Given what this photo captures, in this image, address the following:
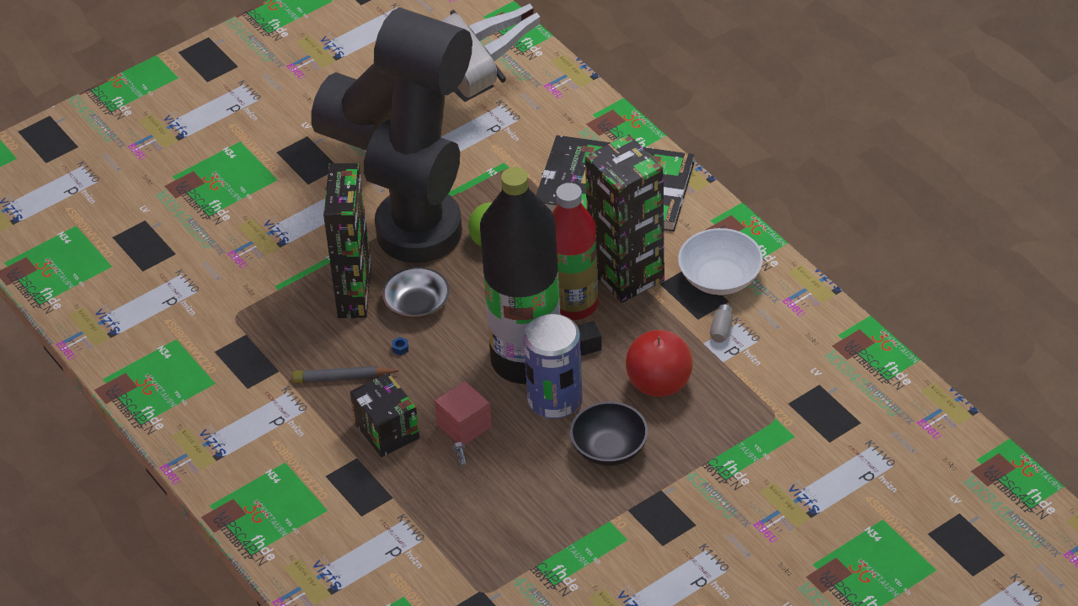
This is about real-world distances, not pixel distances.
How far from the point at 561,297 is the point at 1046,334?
3.871 ft

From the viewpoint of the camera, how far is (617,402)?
10.823 feet

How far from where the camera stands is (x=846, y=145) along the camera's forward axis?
4608 millimetres

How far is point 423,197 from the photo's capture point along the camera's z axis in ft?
11.212

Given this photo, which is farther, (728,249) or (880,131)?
(880,131)

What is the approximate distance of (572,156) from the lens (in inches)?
141.76

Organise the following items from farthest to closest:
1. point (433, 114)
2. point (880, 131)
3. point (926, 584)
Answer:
1. point (880, 131)
2. point (433, 114)
3. point (926, 584)

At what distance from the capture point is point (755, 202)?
452.6 centimetres

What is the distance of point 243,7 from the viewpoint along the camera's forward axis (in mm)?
4902

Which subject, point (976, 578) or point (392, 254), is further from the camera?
point (392, 254)

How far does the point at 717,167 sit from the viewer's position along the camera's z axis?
4585 millimetres

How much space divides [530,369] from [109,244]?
62.5 centimetres

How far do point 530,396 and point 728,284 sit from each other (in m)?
0.315

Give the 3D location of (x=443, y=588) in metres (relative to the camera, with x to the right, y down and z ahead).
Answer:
(-0.109, 0.325, 3.160)

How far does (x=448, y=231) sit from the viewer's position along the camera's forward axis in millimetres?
3494

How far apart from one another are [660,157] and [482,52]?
0.267 meters

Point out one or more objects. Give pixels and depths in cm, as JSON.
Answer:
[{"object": "bottle", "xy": [575, 254], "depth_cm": 334.5}, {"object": "nut", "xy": [400, 349], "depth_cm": 339.5}]

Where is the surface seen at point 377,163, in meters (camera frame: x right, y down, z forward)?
(-0.199, -0.172, 3.422)
